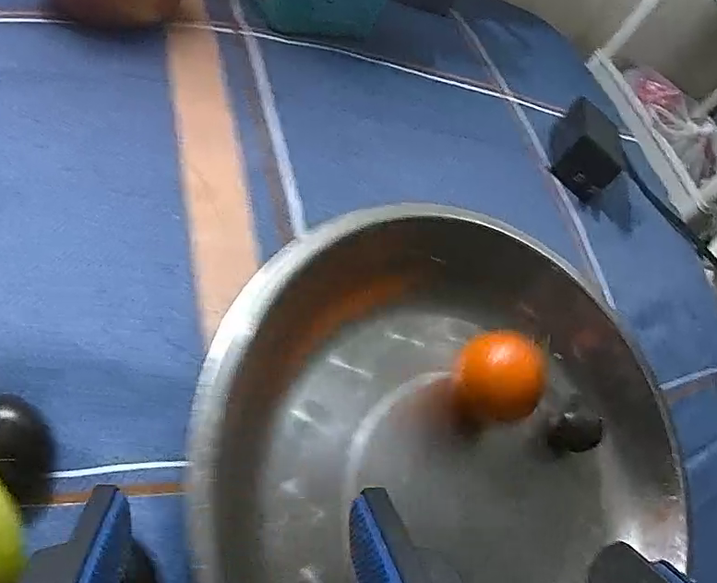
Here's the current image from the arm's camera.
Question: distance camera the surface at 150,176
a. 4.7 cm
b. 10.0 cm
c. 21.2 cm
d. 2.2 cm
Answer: c

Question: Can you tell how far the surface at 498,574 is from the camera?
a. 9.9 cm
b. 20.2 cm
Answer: b

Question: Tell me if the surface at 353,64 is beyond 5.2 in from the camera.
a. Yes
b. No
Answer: a

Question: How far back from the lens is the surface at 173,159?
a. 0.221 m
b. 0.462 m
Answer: a

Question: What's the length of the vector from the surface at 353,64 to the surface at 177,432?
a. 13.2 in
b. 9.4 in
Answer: b

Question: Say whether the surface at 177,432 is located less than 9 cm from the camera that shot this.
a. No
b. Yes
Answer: a

